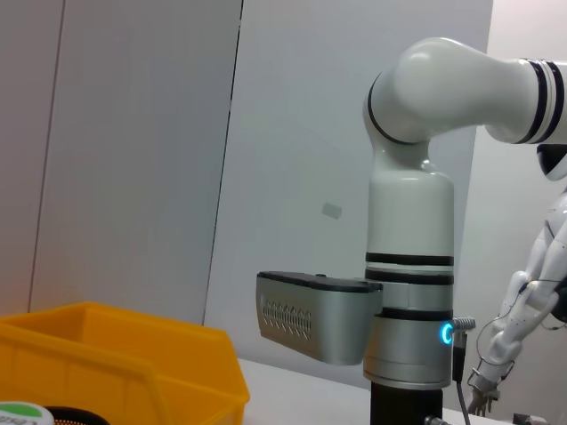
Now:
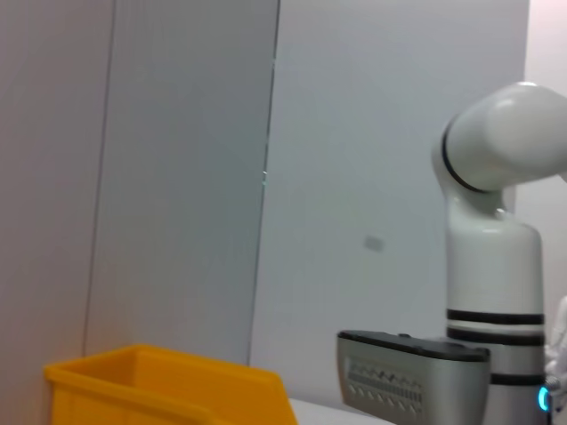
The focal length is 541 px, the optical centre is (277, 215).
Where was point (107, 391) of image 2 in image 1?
[49, 345]
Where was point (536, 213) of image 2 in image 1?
[494, 190]
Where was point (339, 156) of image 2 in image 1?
[300, 121]
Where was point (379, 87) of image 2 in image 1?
[342, 53]
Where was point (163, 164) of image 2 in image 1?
[116, 120]
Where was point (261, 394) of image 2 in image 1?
[208, 351]
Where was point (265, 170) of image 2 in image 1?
[227, 136]
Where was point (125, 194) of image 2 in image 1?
[75, 148]
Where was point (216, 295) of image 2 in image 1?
[171, 257]
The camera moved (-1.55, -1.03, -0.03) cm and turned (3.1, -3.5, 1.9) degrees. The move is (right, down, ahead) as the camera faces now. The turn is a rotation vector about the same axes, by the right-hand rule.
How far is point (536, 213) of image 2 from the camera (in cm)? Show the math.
Same point in image 1: (494, 190)
Lens distortion: small
Without the rotation = (494, 190) rotated by (-3.1, 3.5, -1.9) degrees = (533, 211)
Shift in x = 533 - 536 = -3 px, too small to triangulate
Depth by eye ≈ 240.4 cm
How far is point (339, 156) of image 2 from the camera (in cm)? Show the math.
Same point in image 1: (300, 121)
Lens distortion: small
Without the rotation = (300, 121) rotated by (-3.1, 3.5, -1.9) degrees = (330, 149)
Shift in x = 330 - 339 = -9 px, too small to triangulate
Depth by eye ≈ 89.5 cm
